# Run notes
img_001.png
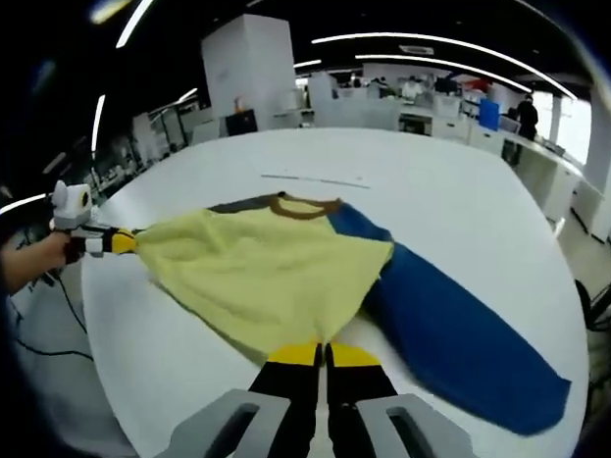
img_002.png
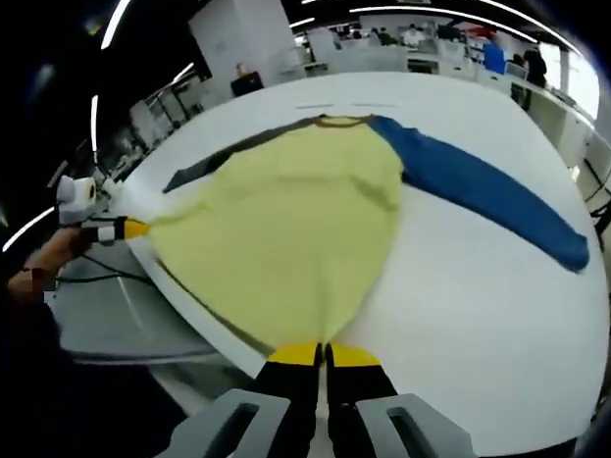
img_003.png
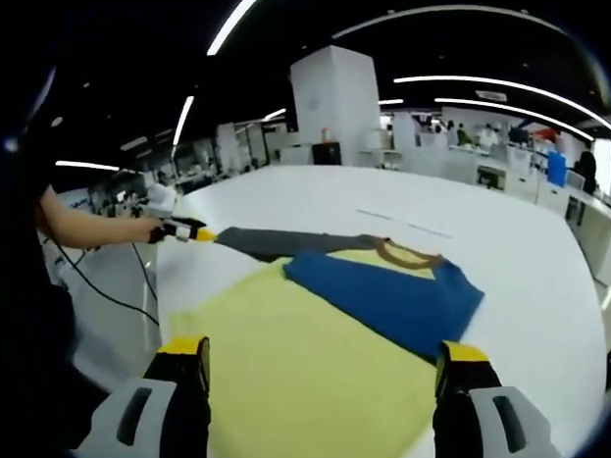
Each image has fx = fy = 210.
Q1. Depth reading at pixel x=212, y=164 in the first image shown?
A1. 757 mm.

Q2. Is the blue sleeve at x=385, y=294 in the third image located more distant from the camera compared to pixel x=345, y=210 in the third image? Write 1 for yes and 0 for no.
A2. 0

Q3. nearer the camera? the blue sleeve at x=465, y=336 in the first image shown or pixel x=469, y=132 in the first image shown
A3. The blue sleeve at x=465, y=336 in the first image shown.

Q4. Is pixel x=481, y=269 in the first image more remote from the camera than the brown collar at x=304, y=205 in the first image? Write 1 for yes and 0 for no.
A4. 0

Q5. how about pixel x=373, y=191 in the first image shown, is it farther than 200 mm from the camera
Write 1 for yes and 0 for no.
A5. 1

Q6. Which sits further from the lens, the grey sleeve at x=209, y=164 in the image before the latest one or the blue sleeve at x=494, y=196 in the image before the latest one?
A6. The grey sleeve.

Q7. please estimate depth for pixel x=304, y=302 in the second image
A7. 169 mm.

